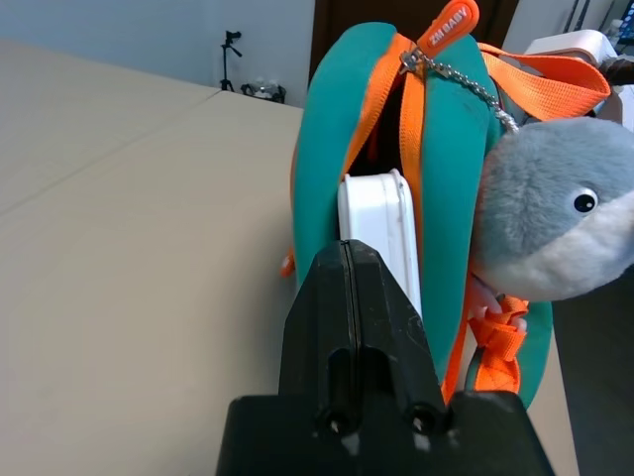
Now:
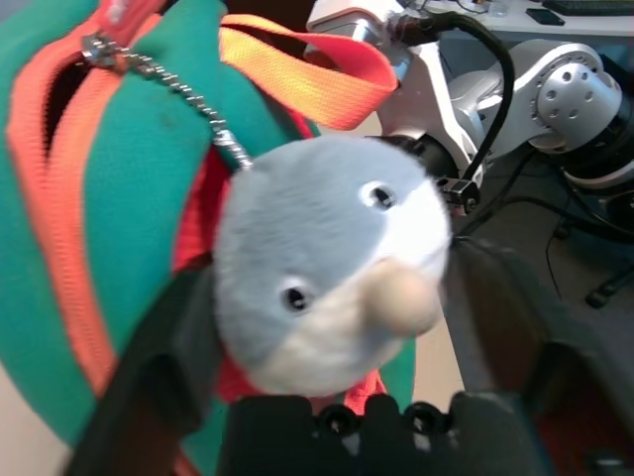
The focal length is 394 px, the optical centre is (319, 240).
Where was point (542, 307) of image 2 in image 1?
on the gripper
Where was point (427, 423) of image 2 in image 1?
on the gripper
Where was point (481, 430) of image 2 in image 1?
on the gripper
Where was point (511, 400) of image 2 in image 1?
on the gripper
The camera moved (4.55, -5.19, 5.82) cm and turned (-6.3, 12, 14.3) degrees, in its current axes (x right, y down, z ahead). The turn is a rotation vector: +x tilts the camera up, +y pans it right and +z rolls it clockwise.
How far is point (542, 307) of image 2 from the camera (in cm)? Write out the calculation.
In image 1: it moves with the camera, so can't triangulate
Depth ≈ 8.0 cm
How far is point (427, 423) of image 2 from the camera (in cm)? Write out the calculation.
In image 1: it moves with the camera, so can't triangulate
Depth ≈ 7.0 cm
